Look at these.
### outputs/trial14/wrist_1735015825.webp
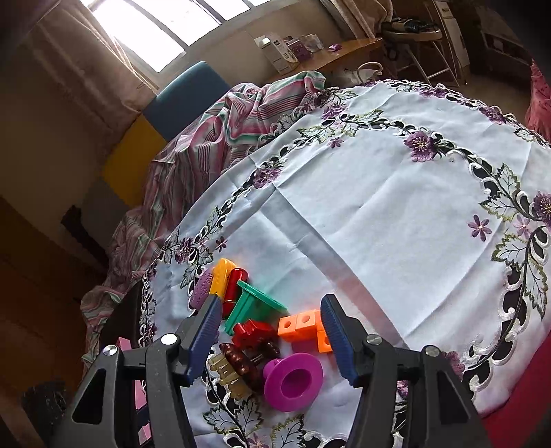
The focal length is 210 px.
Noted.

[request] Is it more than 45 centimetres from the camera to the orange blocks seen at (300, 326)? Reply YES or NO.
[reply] NO.
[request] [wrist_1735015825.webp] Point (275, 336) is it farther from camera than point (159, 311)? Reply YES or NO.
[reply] NO.
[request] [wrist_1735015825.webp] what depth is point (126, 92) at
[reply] Approx. 61.7 centimetres.
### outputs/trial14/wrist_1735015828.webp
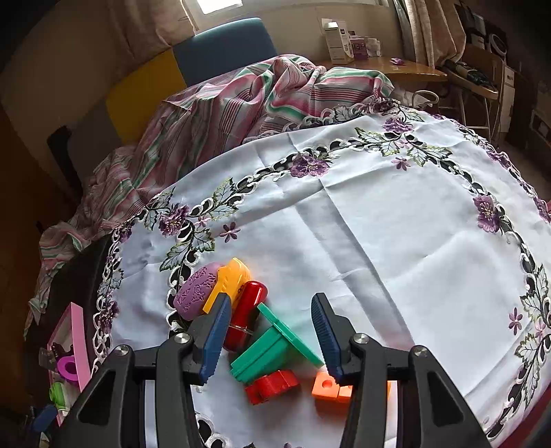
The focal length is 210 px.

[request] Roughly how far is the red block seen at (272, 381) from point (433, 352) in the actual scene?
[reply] Approx. 14.0 centimetres.
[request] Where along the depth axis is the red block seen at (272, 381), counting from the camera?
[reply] Approx. 12.5 centimetres.
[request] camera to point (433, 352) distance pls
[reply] Approx. 12.3 centimetres.
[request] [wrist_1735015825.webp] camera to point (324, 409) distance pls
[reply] Approx. 14.0 centimetres.
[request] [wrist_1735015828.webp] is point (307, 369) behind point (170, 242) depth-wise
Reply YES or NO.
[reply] NO.
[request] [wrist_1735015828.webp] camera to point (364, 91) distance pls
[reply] Approx. 33.8 centimetres.
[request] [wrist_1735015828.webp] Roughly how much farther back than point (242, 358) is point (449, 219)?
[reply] Approx. 3.8 centimetres.
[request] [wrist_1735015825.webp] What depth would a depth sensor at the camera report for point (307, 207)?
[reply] Approx. 28.9 centimetres.
